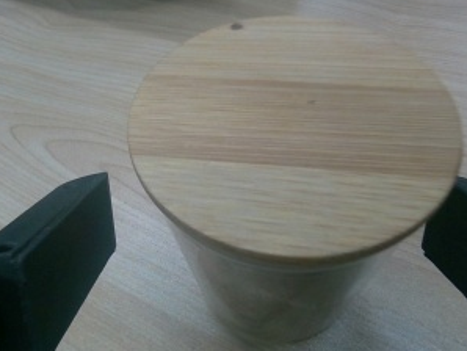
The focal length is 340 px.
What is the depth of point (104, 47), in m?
0.229
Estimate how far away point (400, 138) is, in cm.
6.3
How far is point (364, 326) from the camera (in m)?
0.120
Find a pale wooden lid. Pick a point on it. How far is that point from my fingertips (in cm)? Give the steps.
Where the fingertips would meet: pixel (264, 189), depth ≈ 11.2 cm
Pale wooden lid: pixel (293, 137), depth ≈ 6.4 cm
Forward = object depth − fingertip depth = 6.4 − 11.2 = -4.8 cm
Right of the fingertips ≈ 0.2 cm
Down from the fingertips ≈ -1.3 cm
Total distance = √(forward² + right² + down²) = √((-4.8)² + 0.2² + (-1.3)²) = 5.0 cm
